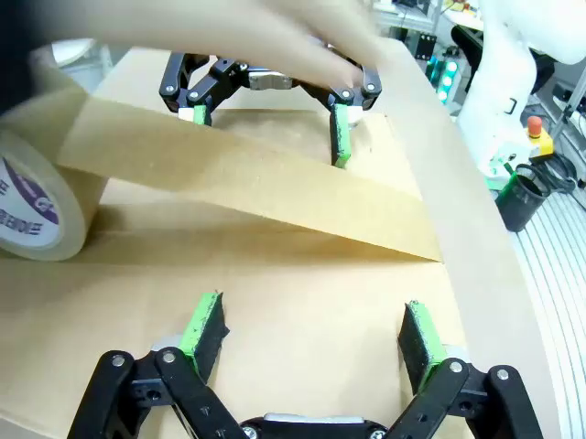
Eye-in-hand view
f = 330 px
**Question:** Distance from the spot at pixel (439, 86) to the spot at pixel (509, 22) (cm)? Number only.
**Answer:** 153.8

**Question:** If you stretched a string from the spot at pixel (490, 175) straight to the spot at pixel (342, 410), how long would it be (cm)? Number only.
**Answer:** 58.3

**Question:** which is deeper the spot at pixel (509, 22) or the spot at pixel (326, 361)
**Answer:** spot at pixel (509, 22)

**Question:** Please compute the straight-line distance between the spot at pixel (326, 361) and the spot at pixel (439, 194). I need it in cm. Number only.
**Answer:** 28.8

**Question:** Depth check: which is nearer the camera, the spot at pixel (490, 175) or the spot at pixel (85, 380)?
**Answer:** spot at pixel (85, 380)

